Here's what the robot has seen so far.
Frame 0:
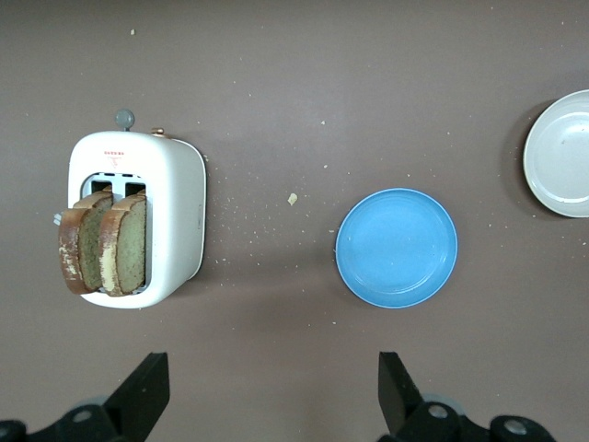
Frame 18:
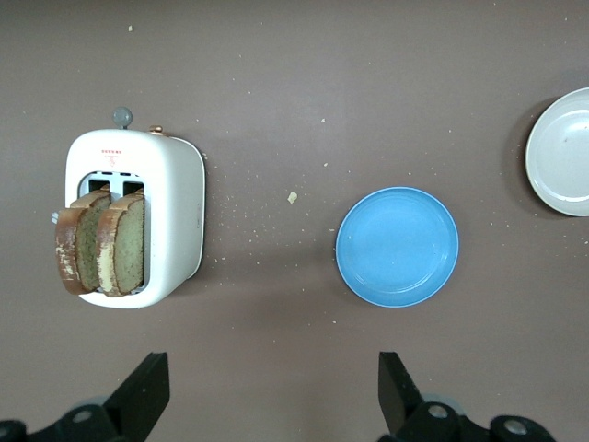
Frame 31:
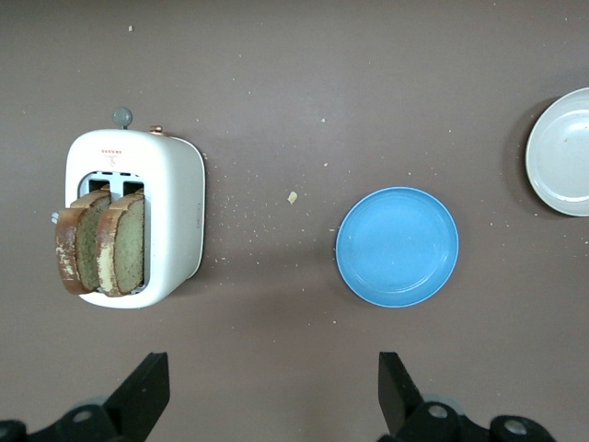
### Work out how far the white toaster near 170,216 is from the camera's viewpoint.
About 0.436 m.

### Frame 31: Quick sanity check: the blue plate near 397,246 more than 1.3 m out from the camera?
No.

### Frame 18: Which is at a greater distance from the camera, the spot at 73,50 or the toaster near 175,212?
The spot at 73,50 is the farther one.

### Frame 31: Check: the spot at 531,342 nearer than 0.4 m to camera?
No.

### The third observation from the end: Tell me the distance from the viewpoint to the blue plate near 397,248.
Around 0.595 m.

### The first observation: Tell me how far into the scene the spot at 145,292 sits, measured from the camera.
Its depth is about 0.444 m.

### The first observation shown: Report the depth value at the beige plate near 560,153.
Maybe 0.557 m.

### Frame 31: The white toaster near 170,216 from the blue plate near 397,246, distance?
About 0.358 m, straight-line.

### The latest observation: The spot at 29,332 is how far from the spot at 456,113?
~0.808 m

